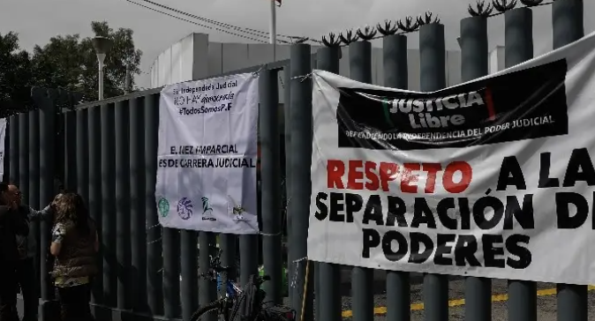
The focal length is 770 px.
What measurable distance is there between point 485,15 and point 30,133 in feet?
23.7

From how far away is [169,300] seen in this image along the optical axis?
335 inches

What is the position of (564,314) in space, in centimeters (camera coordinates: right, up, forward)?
(172, -99, 504)

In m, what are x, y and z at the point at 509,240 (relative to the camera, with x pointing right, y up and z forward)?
(1.42, -0.53, 5.21)

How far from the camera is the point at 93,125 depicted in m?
9.67

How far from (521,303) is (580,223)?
740mm

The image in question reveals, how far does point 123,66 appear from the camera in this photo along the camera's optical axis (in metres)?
49.0

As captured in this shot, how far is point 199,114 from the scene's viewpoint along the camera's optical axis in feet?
26.2

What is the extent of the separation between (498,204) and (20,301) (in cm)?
748

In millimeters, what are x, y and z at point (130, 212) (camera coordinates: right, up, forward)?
(-2009, -631, 9141)

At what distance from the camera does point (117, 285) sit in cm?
938

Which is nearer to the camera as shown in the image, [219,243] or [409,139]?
[409,139]

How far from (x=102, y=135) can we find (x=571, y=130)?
6.17m

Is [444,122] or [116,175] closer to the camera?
[444,122]

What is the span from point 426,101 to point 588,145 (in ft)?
4.09

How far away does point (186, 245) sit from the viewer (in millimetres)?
8282

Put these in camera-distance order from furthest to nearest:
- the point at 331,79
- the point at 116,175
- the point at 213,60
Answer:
1. the point at 213,60
2. the point at 116,175
3. the point at 331,79

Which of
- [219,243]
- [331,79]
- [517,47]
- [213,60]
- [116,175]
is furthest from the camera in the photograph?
[213,60]

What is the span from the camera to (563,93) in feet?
16.3

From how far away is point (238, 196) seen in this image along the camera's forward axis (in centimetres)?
752

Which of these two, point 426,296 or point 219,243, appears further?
point 219,243

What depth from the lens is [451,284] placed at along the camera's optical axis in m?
12.0

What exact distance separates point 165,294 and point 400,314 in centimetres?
339
